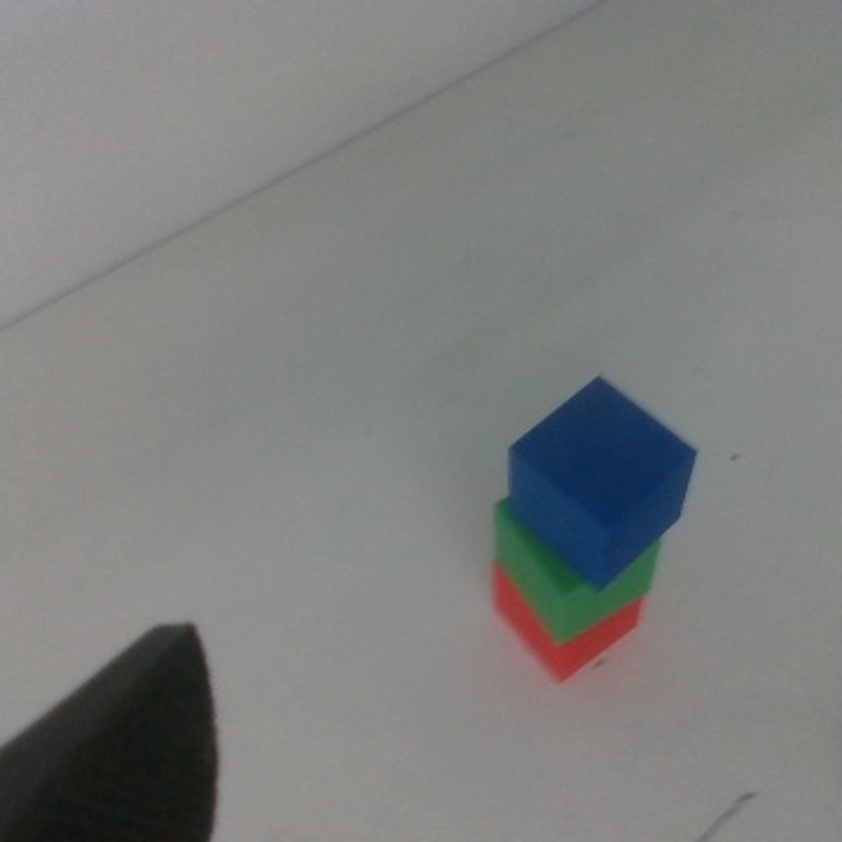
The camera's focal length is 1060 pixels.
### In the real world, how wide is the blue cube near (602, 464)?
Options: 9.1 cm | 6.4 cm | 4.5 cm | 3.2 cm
6.4 cm

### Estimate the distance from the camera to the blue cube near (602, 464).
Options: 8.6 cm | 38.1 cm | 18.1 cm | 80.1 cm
38.1 cm

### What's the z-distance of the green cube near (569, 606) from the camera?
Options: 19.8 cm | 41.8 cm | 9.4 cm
41.8 cm

